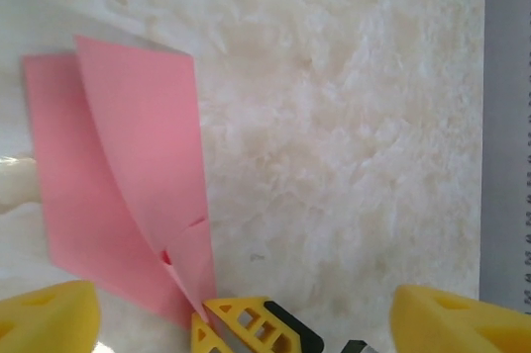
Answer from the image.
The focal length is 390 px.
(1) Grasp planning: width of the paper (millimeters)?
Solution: It measures about 92 mm.
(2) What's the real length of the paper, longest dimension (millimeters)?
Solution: close to 144 mm
